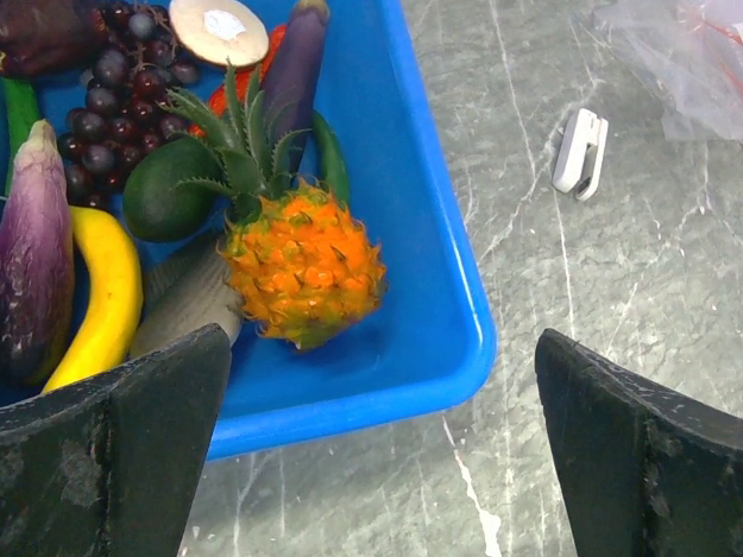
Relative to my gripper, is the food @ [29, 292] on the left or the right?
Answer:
left
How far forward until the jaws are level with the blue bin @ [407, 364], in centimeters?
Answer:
10.4 centimeters
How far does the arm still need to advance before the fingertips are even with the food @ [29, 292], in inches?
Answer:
3.8 inches
